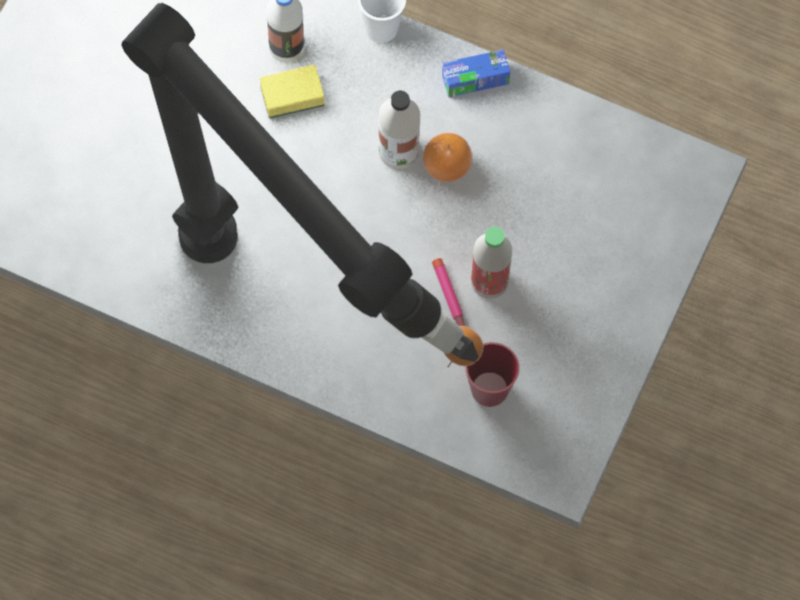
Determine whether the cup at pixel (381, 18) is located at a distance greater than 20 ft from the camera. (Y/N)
N

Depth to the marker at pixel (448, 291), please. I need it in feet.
14.6 ft

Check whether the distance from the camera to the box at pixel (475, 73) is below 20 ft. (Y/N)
Y

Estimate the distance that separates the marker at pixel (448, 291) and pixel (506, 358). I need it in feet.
0.5 ft

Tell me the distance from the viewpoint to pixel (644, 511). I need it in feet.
17.0 ft

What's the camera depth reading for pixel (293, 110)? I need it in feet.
15.0 ft

